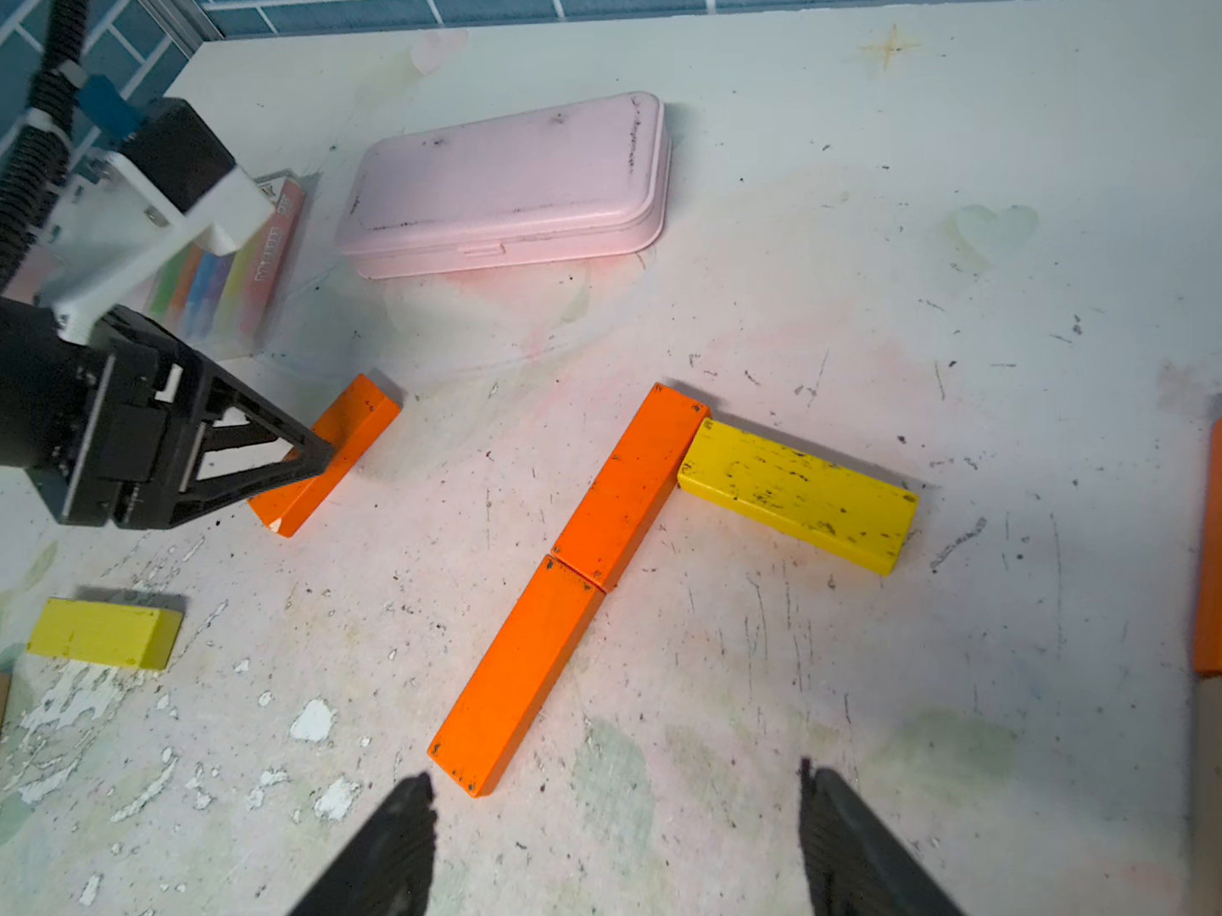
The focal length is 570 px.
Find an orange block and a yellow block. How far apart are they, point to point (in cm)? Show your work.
Orange block: at (477, 739), depth ~ 23.0 cm
Yellow block: at (828, 505), depth ~ 22.6 cm
Gap in the image plane ~ 16.4 cm
Depth gap = 23.0 - 22.6 = 0.4 cm
Straight-line distance = sqrt(gap in the image plane**2 + depth gap**2) = sqrt(16.4**2 + 0.4**2) = 16.4 cm
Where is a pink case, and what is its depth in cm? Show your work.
Position in the image: (528, 187)
Edges: (343, 218), (668, 166)
Apparent span = sqrt((668 - 343)**2 + (218 - 166)**2) = 329 px
Physical span ~ 20.0 cm
Depth = focal length * physical span / apparent span = 570 * 20.0 / 329 = 34.7 cm
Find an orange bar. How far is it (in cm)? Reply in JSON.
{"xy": [365, 410], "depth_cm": 31.9}
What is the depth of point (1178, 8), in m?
0.282
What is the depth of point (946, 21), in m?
0.323
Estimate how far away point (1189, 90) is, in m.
0.267
